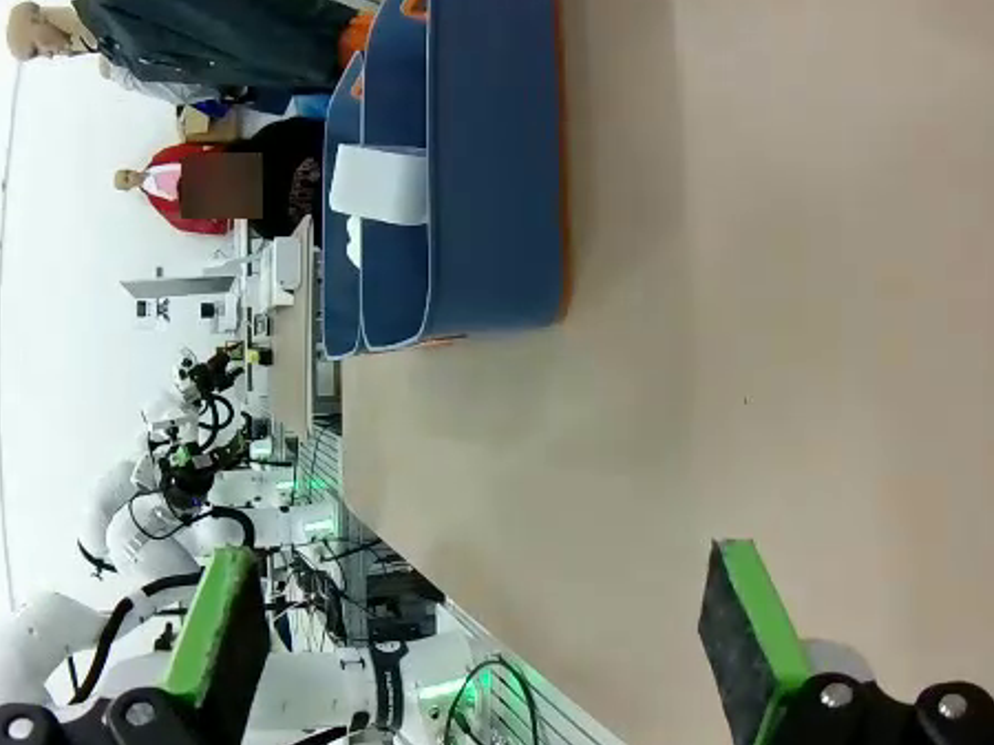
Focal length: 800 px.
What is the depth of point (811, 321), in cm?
30.2
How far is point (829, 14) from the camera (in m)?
0.280
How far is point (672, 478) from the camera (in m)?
0.397
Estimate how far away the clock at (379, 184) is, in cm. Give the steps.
Actual size ≈ 5.0 cm
Opposite edges: (377, 219), (382, 150)
Apparent size = sqrt((382 - 377)^2 + (219 - 150)^2) = 69 px
Distance = focal length * actual size / apparent size = 800 * 5.0 / 69 = 58.0 cm
